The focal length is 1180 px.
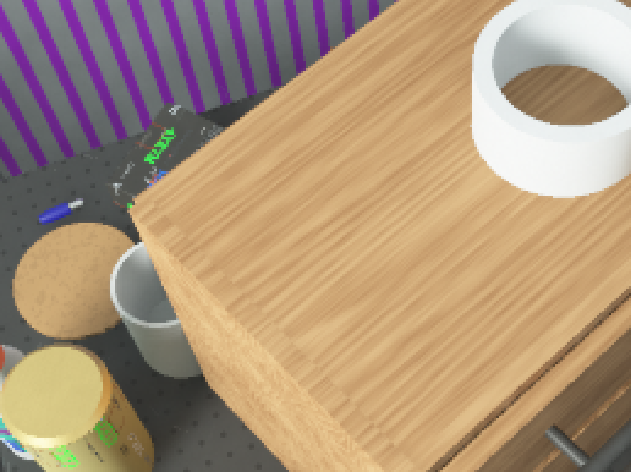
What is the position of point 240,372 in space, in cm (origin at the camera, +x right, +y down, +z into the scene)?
(-4.3, 7.9, 68.0)

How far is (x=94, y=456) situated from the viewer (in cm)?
71.0

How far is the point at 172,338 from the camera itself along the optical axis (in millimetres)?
774

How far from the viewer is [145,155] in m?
0.893

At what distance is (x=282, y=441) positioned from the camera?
0.724 metres

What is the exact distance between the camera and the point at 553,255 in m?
0.586

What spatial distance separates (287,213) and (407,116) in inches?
3.40

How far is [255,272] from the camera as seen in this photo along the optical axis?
0.598 meters

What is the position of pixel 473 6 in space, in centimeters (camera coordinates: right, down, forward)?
(8.9, -13.0, 67.2)

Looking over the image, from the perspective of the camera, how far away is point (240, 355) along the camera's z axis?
0.642 m

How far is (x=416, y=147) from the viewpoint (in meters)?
0.627
